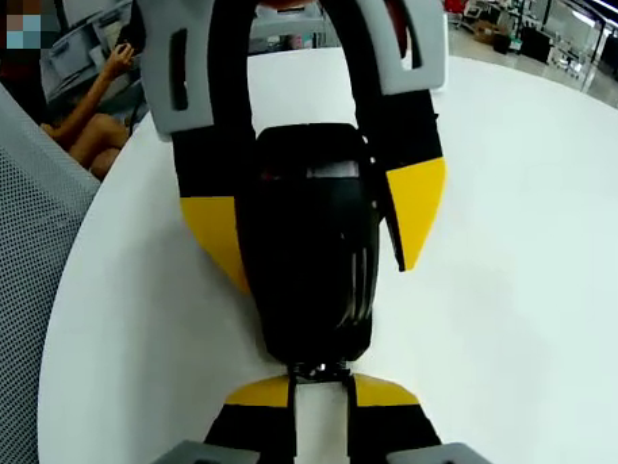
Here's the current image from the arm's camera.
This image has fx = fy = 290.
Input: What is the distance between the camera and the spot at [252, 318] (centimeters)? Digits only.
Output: 14.3
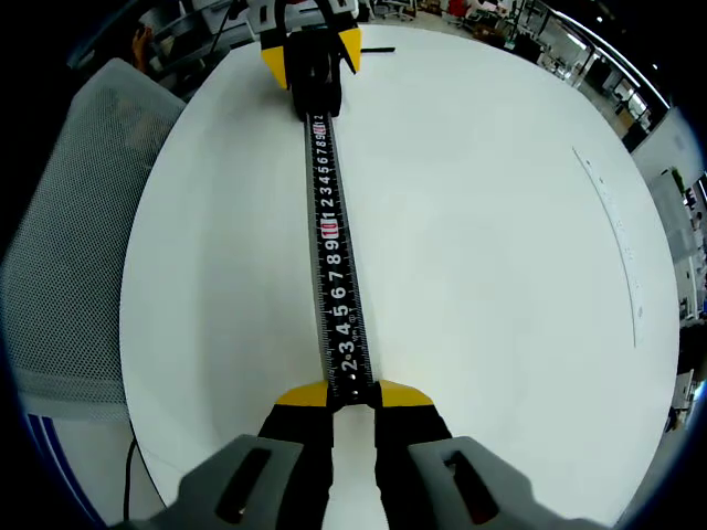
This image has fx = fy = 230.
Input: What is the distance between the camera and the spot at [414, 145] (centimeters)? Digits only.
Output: 17.3
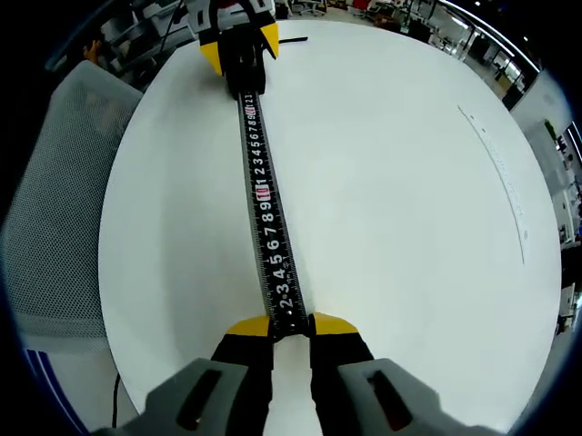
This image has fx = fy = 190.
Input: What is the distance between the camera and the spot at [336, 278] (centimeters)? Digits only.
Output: 13.2
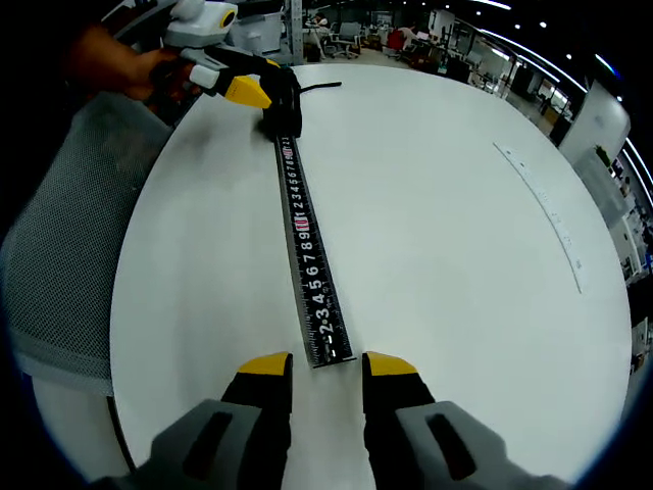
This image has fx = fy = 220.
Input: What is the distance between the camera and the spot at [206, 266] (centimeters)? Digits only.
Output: 15.5
